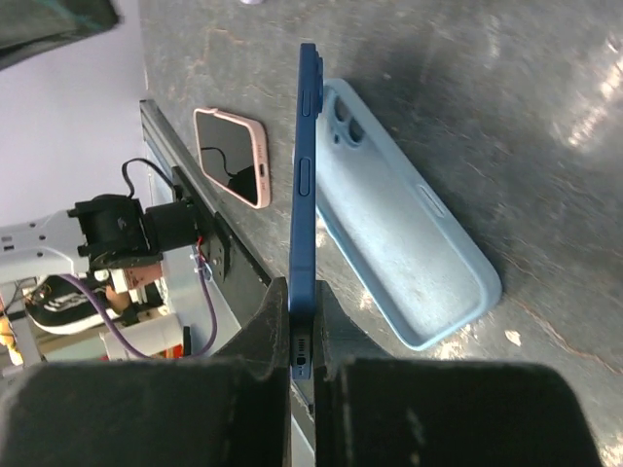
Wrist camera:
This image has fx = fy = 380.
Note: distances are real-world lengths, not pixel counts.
Q1. Find the distance between point [401, 129] and point [105, 65]. Round it.
A1. Approx. 63 cm.

Q2. i need the depth for point [105, 65]
Round it.
A2. Approx. 63 cm.

Q3. From where this photo was taken, how far away is point [344, 28]? Round it.
A3. Approx. 21 cm.

Q4. camera to point [486, 132] distance pls
Round it.
A4. Approx. 15 cm.

Q5. If I'm looking through this camera, how far away is point [439, 20]? Round it.
A5. Approx. 16 cm.

Q6. Which of these two is further from the camera: point [401, 129], point [171, 271]?
A6. Point [171, 271].

